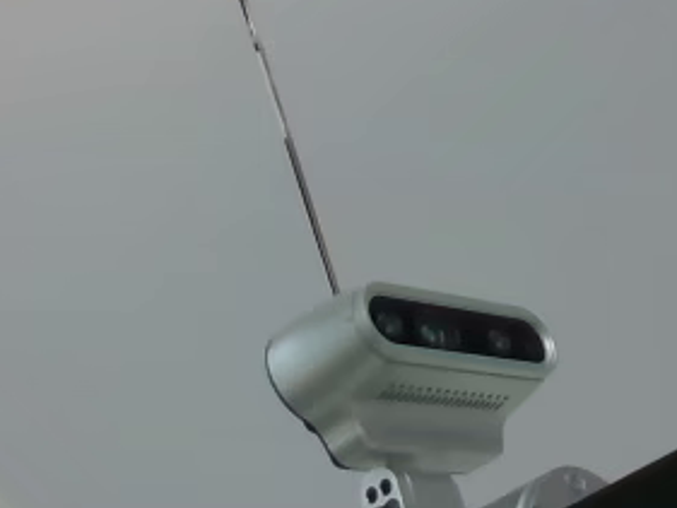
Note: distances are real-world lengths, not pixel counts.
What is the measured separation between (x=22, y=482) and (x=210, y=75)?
9.27 inches

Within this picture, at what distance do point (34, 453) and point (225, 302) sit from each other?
124mm

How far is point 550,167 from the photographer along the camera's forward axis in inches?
31.71

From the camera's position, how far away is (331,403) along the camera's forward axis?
44.4 cm

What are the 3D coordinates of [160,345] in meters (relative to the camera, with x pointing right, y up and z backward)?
(-0.094, -0.048, -0.775)

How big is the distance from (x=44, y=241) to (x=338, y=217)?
0.15 metres

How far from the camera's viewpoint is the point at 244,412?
0.77 meters

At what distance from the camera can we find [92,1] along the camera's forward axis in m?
0.80

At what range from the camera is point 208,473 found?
76.9 cm

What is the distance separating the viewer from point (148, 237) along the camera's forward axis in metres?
0.78

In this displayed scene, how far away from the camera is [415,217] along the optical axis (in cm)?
79.7

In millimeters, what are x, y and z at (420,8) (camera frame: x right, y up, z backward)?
(45, 136, -810)

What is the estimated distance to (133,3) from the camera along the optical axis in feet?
2.61

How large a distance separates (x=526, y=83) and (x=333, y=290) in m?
0.16

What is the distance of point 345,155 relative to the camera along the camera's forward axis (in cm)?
79.7

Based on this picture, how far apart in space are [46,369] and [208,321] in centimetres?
8.6

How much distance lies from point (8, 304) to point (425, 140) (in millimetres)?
237

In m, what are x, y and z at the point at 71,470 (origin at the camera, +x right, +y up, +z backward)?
(-0.138, -0.112, -0.764)
